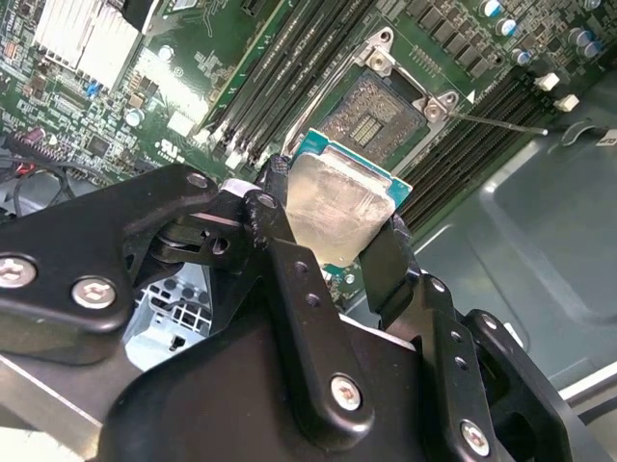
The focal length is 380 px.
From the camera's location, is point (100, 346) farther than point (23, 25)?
No

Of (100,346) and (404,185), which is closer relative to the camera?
(100,346)

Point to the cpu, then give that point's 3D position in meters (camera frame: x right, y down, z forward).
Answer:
[338, 217], at (0.012, -0.005, 0.146)

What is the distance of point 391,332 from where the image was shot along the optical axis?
11.3cm

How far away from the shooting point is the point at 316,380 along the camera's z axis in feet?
0.201

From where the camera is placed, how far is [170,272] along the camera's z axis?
98 millimetres

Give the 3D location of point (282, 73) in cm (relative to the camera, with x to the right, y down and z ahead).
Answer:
(-1.4, -9.1, 22.2)

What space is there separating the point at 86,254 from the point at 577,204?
0.755 feet

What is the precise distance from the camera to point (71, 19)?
19.9 cm

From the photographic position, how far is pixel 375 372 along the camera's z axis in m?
0.079

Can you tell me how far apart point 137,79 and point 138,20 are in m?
0.081

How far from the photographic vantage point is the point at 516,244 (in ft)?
0.719

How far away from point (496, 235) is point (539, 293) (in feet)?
0.169

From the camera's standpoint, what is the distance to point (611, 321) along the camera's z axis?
159 mm

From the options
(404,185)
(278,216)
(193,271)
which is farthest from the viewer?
(193,271)

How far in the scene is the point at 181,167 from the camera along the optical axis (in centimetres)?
10.6

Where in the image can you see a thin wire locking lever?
[501, 123]

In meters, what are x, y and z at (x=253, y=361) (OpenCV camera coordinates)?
(-0.009, 0.023, 0.067)

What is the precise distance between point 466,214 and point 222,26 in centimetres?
19.6
